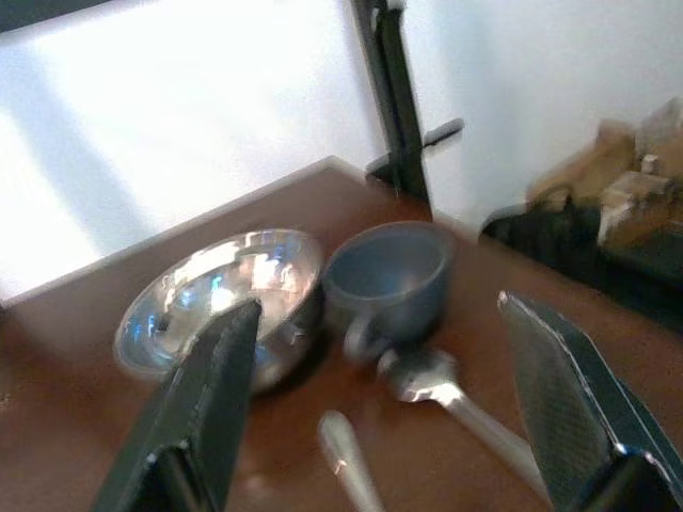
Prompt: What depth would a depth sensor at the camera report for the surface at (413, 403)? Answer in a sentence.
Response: The estimated depth of the surface at (413, 403) from the camera is 27.2 cm.

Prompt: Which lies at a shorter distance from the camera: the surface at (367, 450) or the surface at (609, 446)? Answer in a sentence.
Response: Weighing the surface at (367, 450) against the surface at (609, 446) for camera distance, the nearer is the surface at (609, 446).

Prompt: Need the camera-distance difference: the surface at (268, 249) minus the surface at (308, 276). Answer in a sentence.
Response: With the surface at (308, 276) set to zero depth, the surface at (268, 249) sits at 5.1 cm.

